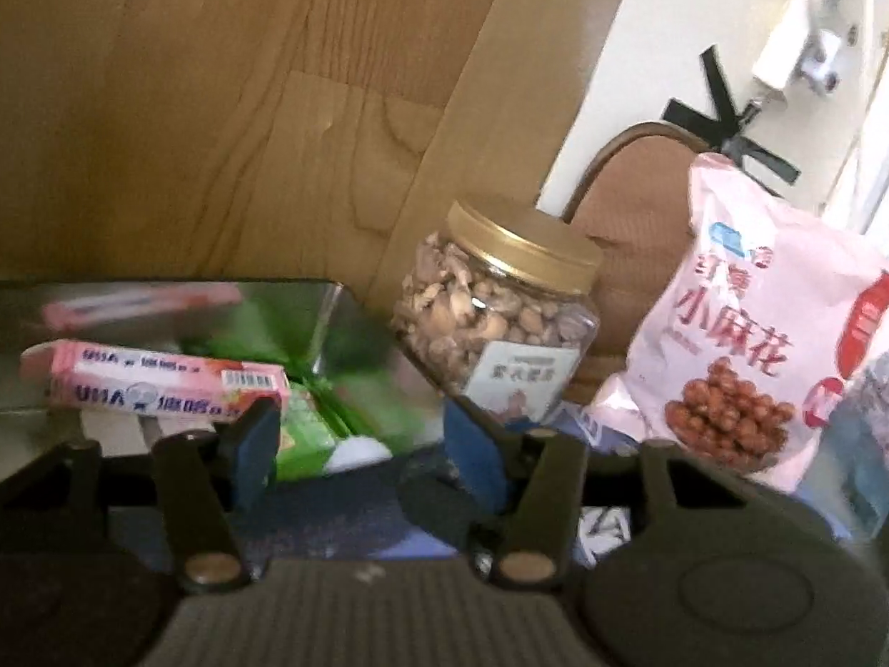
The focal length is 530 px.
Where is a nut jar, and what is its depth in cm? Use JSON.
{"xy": [493, 307], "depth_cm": 25.3}
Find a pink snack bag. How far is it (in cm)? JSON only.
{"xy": [88, 375], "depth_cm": 21.2}
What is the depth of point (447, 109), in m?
0.281
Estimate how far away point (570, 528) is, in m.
0.066
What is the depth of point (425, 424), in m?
0.236
